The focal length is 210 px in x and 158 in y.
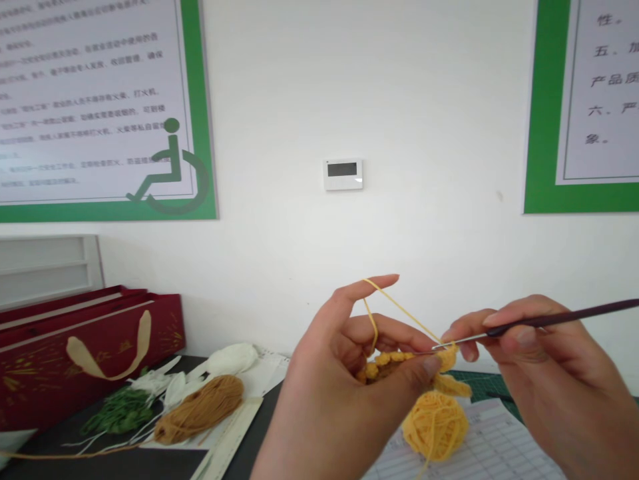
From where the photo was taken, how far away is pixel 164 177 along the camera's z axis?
586 mm

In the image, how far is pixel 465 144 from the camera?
0.37m

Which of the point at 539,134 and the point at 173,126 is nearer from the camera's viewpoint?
the point at 539,134

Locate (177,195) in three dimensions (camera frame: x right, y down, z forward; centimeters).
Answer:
(-34.1, -14.7, 58.2)

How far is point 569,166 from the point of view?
12.29 inches

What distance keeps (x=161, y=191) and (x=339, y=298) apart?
0.64 m

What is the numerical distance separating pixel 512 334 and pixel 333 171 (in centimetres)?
44.6

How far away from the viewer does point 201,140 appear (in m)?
0.54

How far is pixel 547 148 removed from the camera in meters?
0.32

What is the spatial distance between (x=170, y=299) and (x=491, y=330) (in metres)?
0.74

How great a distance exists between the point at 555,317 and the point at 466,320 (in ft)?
0.18

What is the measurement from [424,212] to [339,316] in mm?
373

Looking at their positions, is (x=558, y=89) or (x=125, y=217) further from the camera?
(x=125, y=217)

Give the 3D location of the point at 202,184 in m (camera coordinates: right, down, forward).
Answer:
(-0.272, -0.180, 0.555)

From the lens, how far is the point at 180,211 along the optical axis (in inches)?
23.29

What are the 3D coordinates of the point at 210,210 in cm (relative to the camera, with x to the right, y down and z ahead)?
(-25.9, -9.8, 56.7)

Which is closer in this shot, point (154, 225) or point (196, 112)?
point (196, 112)

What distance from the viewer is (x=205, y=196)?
1.841 feet

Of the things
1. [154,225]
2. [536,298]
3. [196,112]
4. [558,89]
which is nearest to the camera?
[536,298]

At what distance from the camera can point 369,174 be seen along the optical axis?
0.44 m

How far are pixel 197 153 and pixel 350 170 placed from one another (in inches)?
14.63

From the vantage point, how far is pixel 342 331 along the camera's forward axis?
0.489 feet

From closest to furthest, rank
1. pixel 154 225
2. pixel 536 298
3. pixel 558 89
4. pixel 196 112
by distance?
pixel 536 298 → pixel 558 89 → pixel 196 112 → pixel 154 225
